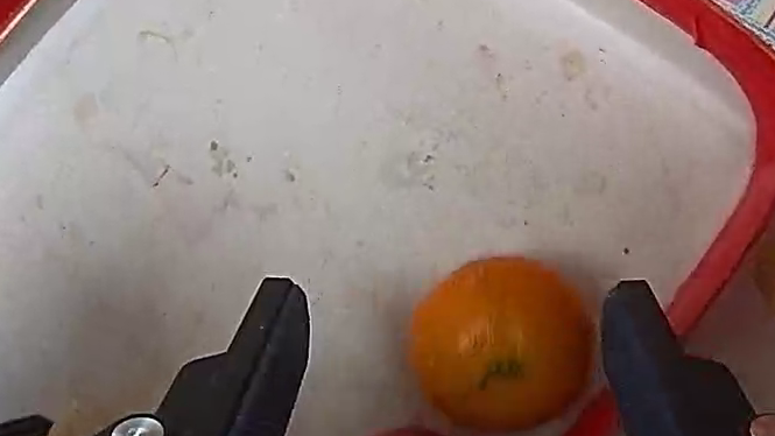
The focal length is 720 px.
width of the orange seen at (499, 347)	1.4 in
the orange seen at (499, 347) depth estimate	4.9 in
